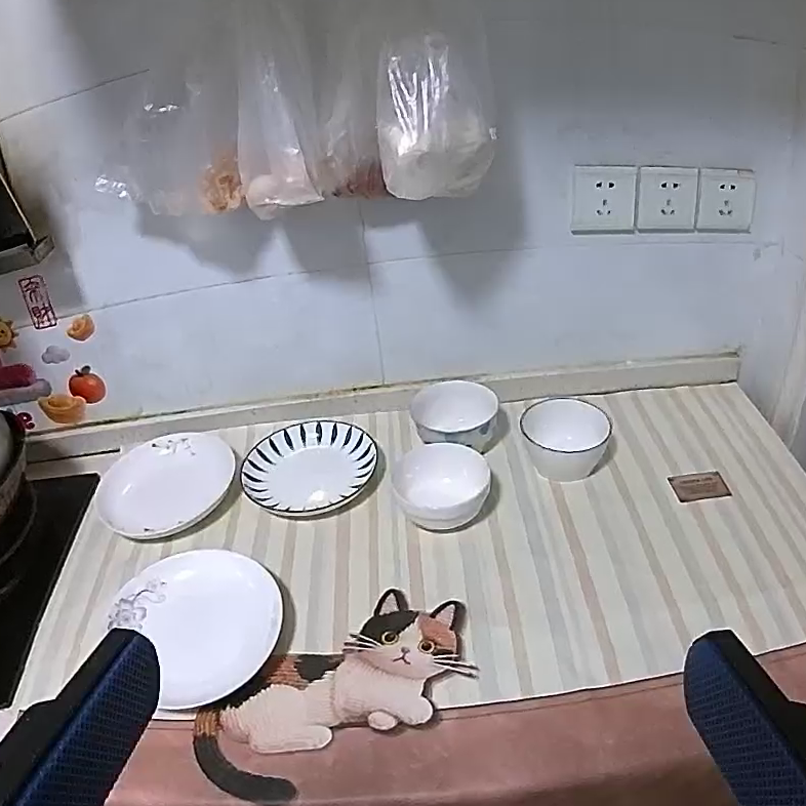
Q: Which direction, right or left, gets the blue-striped plate at (309, 467) over to the striped cloth at (632, 577)?
A: left
B: right
A: B
Q: From the camera's view, compared with the flowered plate at (206, 629), is the striped cloth at (632, 577) right or left?
A: right
B: left
A: A
Q: To get the blue-striped plate at (309, 467) over to the white plate at (167, 485), would it have to go right or left in the image?
A: left
B: right
A: A
Q: Hey, can you tell me if the blue-striped plate at (309, 467) is wider than 41 cm?
A: Yes
B: No
A: B
Q: The blue-striped plate at (309, 467) won't move. To reach it, does the flowered plate at (206, 629) go up or down in the image?
A: down
B: up
A: B
Q: Assuming the white plate at (167, 485) stays put, should the flowered plate at (206, 629) be carried down or up in the picture to reach it?
A: up
B: down
A: A
